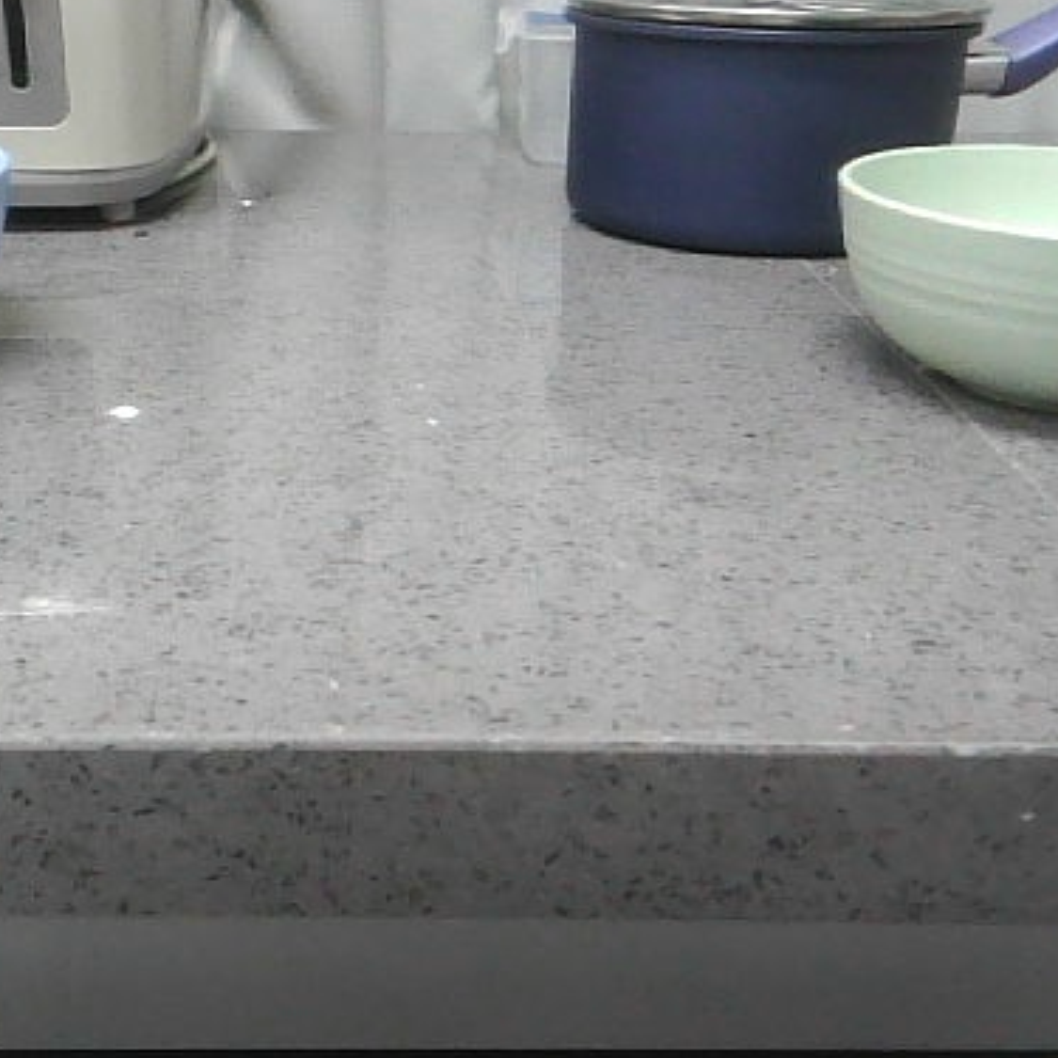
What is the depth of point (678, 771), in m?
0.245
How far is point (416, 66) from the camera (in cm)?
81.1
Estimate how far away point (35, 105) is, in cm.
55.7
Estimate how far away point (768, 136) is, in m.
0.526
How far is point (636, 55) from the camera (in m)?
0.539
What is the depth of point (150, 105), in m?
0.583
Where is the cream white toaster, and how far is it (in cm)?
(46, 4), 54.4 cm
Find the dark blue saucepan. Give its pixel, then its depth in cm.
(729, 108), 52.5 cm
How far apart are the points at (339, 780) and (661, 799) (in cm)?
5.7
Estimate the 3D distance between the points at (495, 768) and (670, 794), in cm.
3.2
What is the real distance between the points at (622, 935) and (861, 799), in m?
0.063
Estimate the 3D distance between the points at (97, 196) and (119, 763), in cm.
38.7
